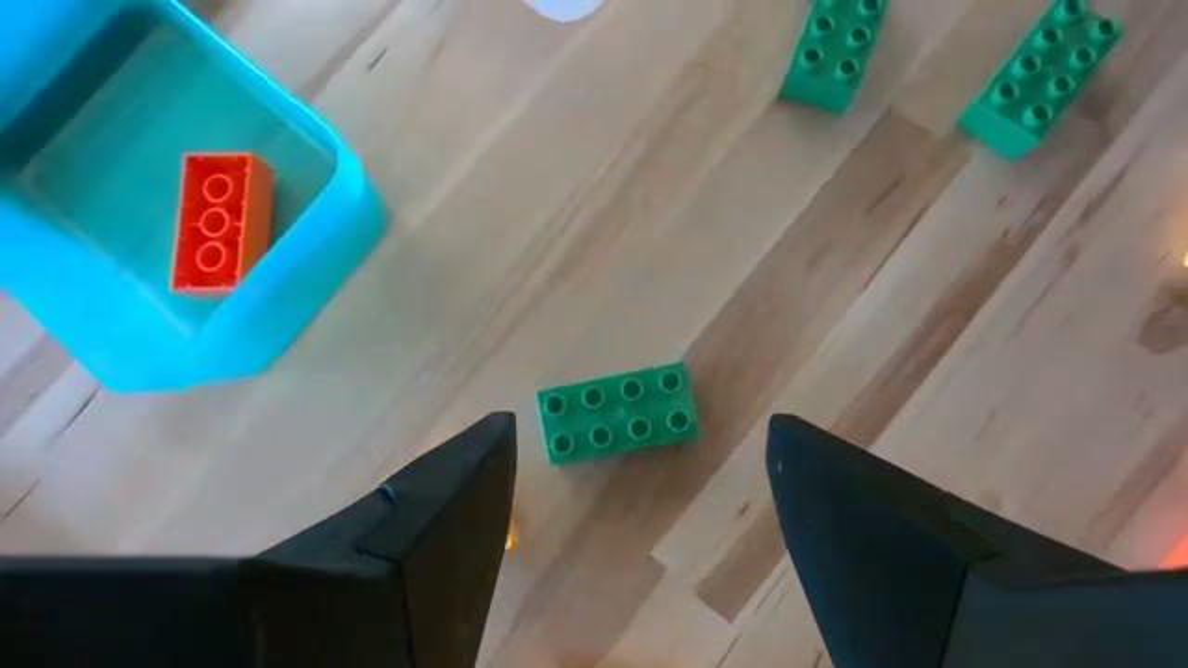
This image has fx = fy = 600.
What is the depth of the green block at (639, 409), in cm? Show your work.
True size ≈ 6.3 cm
Opposite edges: (542, 429), (694, 399)
Size in the image = sqrt((694 - 542)^2 + (429 - 399)^2) = 155 px
Depth = focal length * true size / size in the image = 600 * 6.3 / 155 = 24.4 cm
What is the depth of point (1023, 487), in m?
0.252
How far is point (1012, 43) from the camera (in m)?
0.277
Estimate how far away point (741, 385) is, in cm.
26.6
